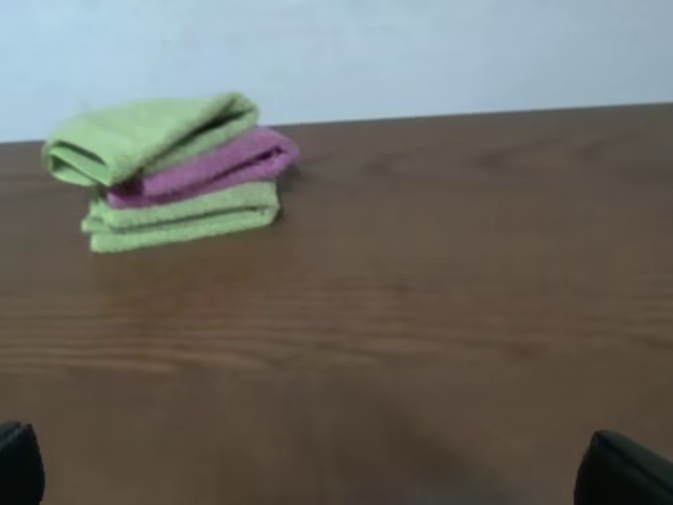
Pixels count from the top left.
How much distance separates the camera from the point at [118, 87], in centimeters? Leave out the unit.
65.3
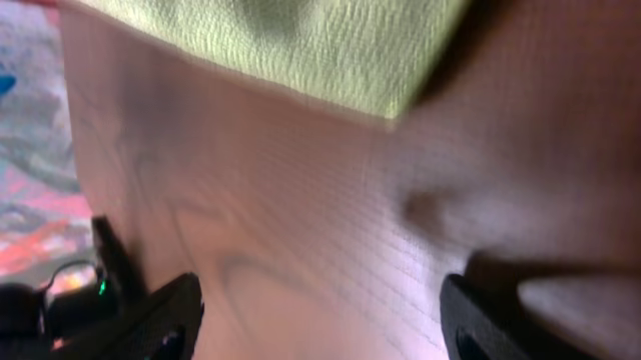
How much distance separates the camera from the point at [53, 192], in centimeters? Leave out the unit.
103.4
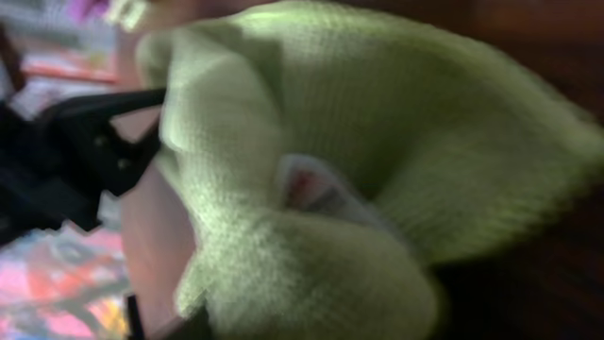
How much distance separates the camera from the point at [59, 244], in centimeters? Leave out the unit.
109.1
